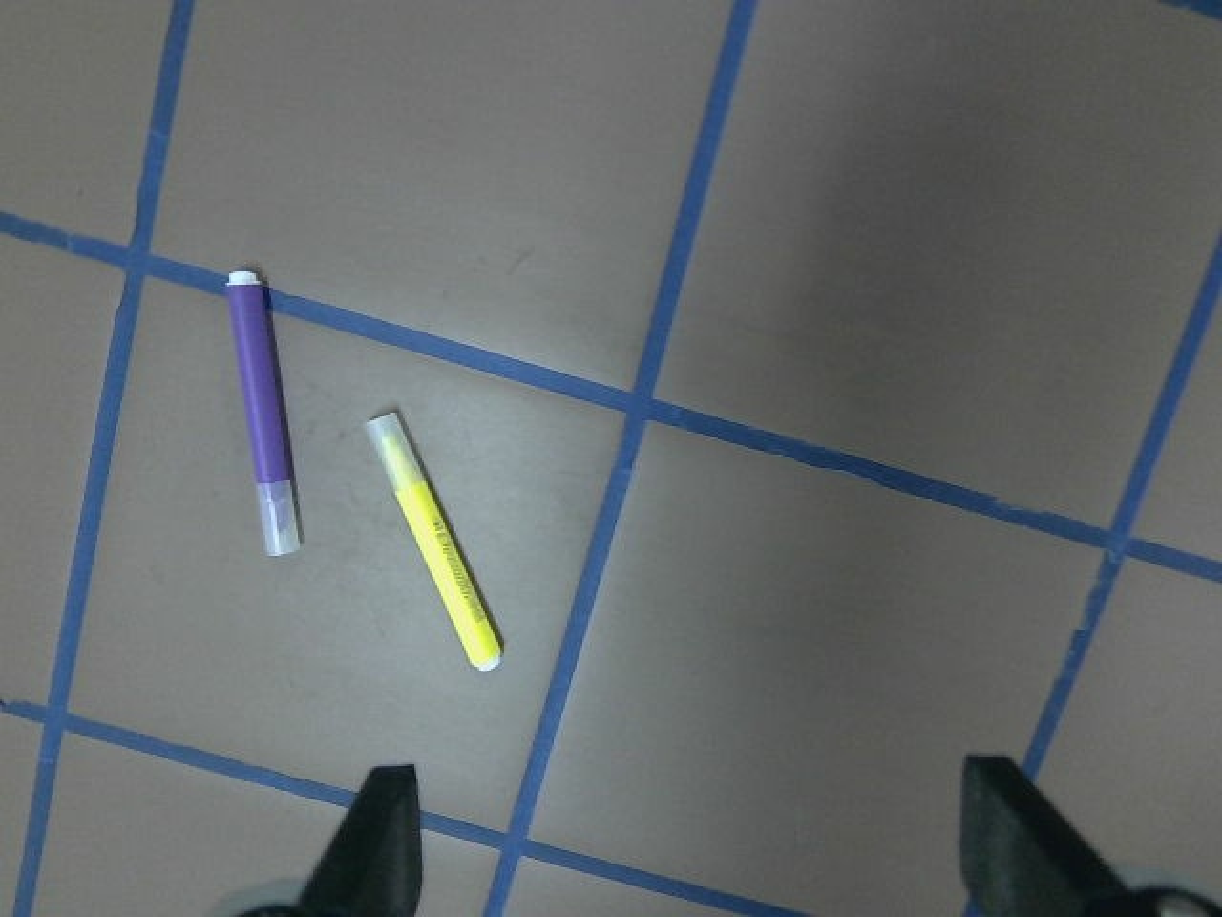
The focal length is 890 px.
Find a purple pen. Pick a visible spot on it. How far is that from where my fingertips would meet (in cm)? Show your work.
Where the fingertips would meet: pixel (685, 779), depth ≈ 16.0 cm
Purple pen: pixel (249, 300), depth ≈ 40.3 cm
Forward = object depth − fingertip depth = 40.3 − 16.0 = 24.3 cm
Right of the fingertips ≈ -17.9 cm
Down from the fingertips ≈ -13.1 cm
Distance = √(forward² + right² + down²) = √(24.3² + (-17.9)² + (-13.1)²) = 32.9 cm
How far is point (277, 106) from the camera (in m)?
0.398
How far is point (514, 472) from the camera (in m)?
0.427
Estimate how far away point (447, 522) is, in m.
0.431
